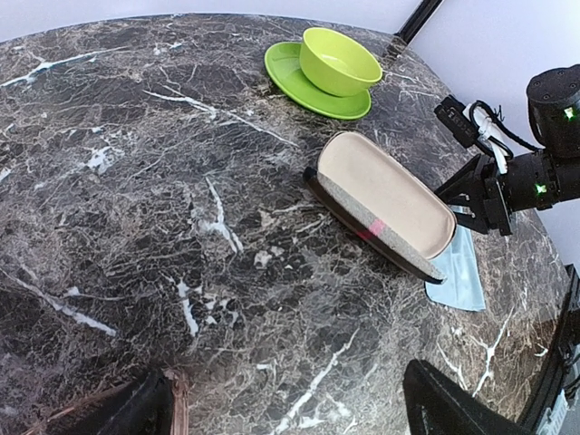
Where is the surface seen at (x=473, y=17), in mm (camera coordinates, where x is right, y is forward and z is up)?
(467, 548, 490)

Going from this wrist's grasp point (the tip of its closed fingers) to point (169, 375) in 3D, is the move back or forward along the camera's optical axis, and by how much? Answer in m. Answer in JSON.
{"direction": "forward", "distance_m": 0.083}

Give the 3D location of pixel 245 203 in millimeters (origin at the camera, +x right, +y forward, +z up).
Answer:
(-31, 259, 13)

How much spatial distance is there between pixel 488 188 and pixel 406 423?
22.8cm

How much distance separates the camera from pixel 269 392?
0.194 meters

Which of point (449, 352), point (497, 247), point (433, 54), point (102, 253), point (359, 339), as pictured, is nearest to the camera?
point (102, 253)

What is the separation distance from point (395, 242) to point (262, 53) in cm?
30.4

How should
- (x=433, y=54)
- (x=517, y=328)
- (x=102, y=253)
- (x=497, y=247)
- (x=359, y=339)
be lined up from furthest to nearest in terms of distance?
(x=433, y=54)
(x=497, y=247)
(x=517, y=328)
(x=359, y=339)
(x=102, y=253)

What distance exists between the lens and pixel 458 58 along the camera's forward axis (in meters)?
0.627

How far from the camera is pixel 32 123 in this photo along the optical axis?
21.3cm

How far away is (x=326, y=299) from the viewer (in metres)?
0.245

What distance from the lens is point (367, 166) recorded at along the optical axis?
0.293 metres

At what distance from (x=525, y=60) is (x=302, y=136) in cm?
61.6

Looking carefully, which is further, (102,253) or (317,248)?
(317,248)

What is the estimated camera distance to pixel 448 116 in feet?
0.879

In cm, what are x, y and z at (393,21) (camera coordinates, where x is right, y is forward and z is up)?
(28.3, 64.5, 50.0)

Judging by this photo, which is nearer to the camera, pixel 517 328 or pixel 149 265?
pixel 149 265

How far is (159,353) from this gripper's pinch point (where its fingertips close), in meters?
0.125

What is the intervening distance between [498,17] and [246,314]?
80.9cm

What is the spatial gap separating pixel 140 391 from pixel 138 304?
0.424 feet

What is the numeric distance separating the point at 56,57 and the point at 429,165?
495 mm

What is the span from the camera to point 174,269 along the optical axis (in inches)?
8.31

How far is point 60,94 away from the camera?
0.237m

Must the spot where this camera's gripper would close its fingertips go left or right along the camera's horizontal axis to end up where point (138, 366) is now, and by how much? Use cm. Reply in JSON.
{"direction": "left", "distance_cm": 9.5}

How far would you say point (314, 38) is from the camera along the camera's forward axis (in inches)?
14.19

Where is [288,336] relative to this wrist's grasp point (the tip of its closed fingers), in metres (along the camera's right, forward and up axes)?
(0.002, 0.126, -0.033)

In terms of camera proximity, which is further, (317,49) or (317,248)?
(317,49)
